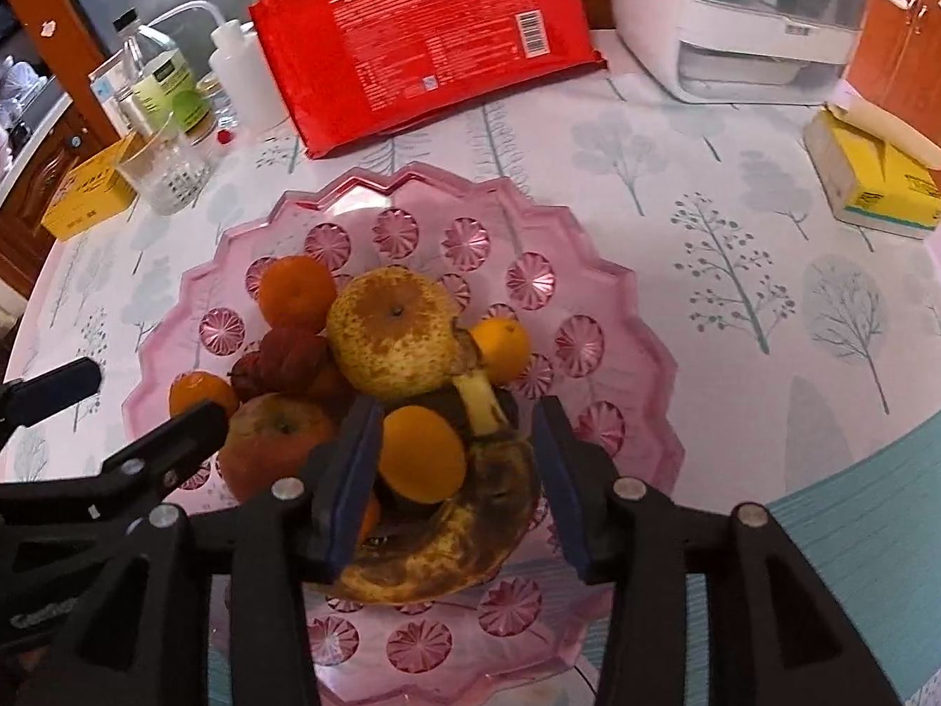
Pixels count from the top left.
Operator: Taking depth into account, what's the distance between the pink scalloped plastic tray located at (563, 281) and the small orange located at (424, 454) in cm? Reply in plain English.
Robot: Straight-line distance, the pink scalloped plastic tray to the small orange: 10.7 centimeters.
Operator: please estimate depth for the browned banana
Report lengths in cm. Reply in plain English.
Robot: The camera's distance to the browned banana comes out to 14.6 centimeters.
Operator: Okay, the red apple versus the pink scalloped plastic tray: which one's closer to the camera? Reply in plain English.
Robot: Between the red apple and the pink scalloped plastic tray, the one that comes first in depth is the red apple.
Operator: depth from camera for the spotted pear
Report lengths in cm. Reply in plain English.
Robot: The depth at the spotted pear is 19.1 centimeters.
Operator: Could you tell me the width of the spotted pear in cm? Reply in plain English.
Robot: The width of the spotted pear is 6.6 centimeters.
